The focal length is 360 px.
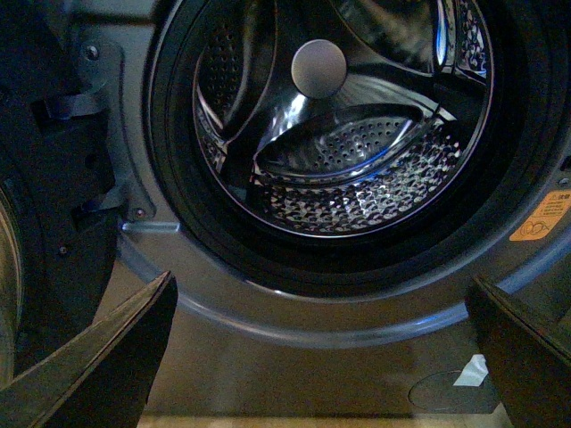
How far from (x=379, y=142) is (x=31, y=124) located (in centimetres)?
67.5

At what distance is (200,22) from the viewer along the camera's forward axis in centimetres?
26.4

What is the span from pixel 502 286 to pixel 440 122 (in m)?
0.44

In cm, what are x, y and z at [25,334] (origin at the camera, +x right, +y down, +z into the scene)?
(-19.5, 8.7, 26.4)

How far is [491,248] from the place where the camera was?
38.1 centimetres

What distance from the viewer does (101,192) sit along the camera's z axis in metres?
0.29

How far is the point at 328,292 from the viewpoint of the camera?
0.43 meters

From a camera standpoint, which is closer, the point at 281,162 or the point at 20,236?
the point at 20,236

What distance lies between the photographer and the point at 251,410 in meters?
0.56

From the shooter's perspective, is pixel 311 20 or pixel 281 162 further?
pixel 281 162

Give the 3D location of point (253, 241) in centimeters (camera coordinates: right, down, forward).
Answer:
(-3.6, 2.5, 41.2)

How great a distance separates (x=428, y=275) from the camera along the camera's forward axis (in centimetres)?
41.1

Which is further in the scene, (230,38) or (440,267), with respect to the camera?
(230,38)

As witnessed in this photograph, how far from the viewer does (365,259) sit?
1.435 ft

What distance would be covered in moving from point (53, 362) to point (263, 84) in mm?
707

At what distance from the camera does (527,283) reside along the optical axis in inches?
15.71

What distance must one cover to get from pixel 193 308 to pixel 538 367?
0.38m

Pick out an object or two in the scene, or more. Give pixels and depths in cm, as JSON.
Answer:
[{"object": "drum", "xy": [358, 152], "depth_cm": 78.8}]
